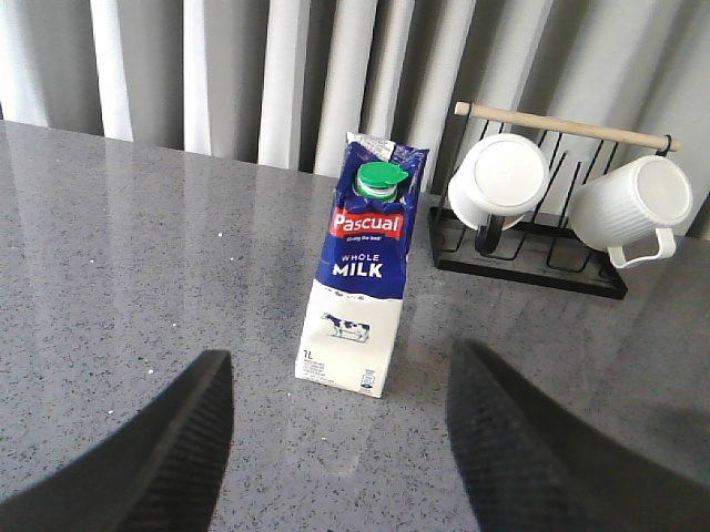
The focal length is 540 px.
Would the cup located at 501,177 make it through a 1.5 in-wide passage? Nope
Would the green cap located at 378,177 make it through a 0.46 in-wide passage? Nope
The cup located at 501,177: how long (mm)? Estimated 116 mm.
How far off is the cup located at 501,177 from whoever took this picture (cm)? Estimated at 55.5 cm.
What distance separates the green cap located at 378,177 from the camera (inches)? The green cap located at 378,177 sits about 14.6 in away.
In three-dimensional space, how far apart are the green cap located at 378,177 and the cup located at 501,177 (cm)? Approximately 22.8 cm.
